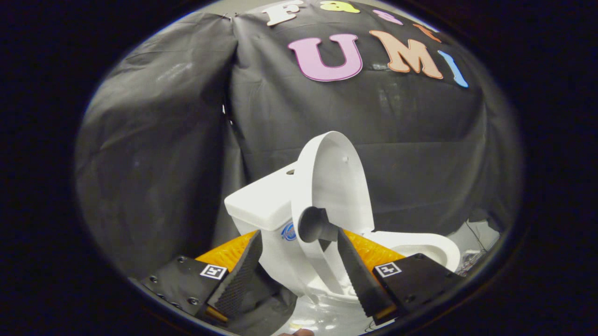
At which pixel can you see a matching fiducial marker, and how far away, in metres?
(387, 269), 0.063 metres

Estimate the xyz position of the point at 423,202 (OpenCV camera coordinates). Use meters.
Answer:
(0.638, 0.170, 0.608)

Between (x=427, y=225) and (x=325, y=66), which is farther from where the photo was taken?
(x=427, y=225)

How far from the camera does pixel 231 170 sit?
0.559 metres

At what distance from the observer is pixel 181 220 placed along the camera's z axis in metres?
0.319

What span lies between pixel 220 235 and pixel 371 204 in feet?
2.145

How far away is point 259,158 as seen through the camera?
2.110 feet

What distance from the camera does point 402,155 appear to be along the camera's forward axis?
0.570 metres

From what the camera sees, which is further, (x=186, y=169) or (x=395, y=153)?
(x=395, y=153)

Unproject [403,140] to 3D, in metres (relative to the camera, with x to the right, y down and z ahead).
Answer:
(0.442, -0.170, 0.547)

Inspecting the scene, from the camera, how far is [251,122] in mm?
592

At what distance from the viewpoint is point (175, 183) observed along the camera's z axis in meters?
0.317

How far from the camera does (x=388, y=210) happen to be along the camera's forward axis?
655 millimetres

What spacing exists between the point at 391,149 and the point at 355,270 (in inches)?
24.81

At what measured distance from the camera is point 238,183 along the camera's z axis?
0.561 meters

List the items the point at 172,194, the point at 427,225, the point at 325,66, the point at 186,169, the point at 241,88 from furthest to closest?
the point at 427,225
the point at 241,88
the point at 325,66
the point at 186,169
the point at 172,194

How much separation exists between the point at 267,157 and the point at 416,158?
68.4cm

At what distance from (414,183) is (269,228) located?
0.705m
